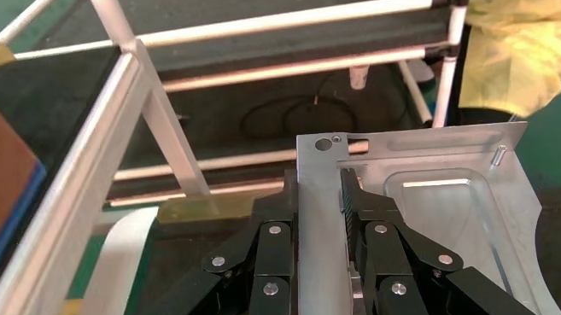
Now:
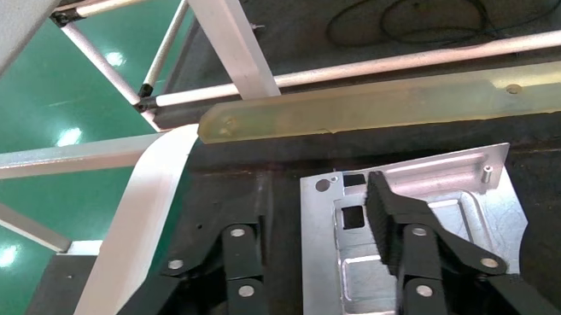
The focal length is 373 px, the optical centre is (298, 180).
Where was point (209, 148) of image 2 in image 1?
[165, 226]
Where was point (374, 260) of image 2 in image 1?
hidden
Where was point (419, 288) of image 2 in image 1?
on the gripper
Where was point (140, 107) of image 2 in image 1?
hidden
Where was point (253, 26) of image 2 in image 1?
[179, 117]
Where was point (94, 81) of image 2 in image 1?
hidden
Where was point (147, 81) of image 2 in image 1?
hidden
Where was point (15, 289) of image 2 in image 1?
out of view
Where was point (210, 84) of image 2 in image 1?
[145, 164]
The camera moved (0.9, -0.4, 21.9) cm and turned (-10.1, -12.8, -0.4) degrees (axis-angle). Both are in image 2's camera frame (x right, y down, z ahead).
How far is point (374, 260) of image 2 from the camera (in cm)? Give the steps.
Same point in image 1: hidden, so can't triangulate
Depth by eye ≈ 19.7 cm
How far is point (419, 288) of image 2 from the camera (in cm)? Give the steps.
Same point in image 1: it moves with the camera, so can't triangulate
Depth by eye ≈ 9.4 cm
